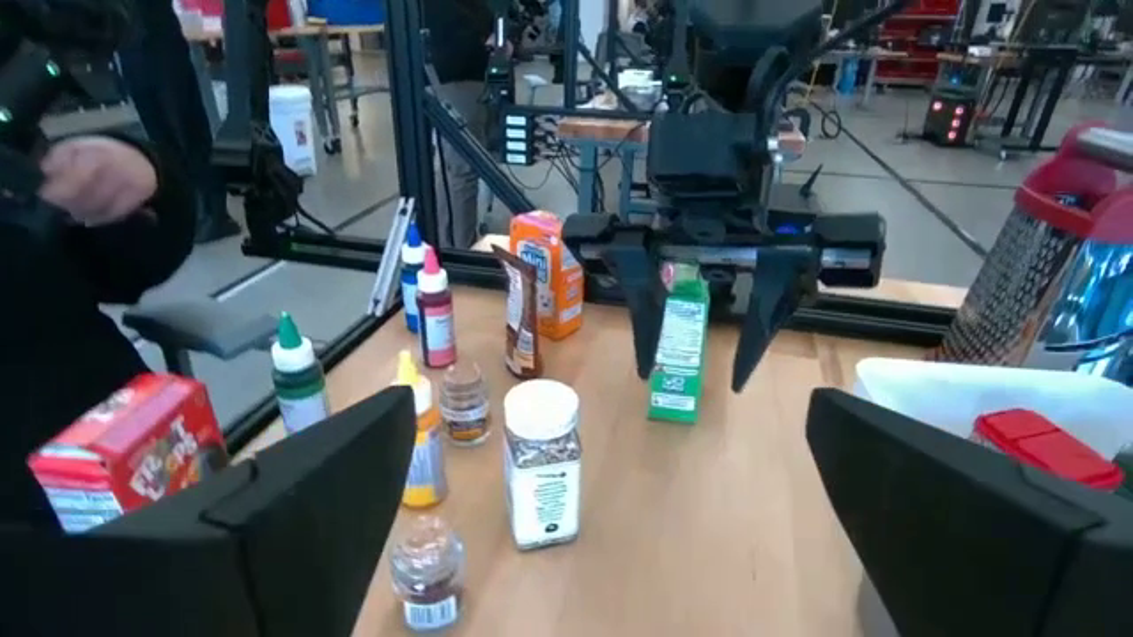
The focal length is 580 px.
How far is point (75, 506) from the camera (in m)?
0.281
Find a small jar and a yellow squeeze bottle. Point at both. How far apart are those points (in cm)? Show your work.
Small jar: pixel (427, 558), depth ~ 30.3 cm
Yellow squeeze bottle: pixel (427, 485), depth ~ 39.7 cm
Offset across the image ~ 2.5 cm
Depth offset = 39.7 - 30.3 = 9.4 cm
Straight-line distance = sqrt(offset across the image**2 + depth offset**2) = sqrt(2.5**2 + 9.4**2) = 9.7 cm
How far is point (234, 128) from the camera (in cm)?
72.4
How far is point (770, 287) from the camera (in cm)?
30.4
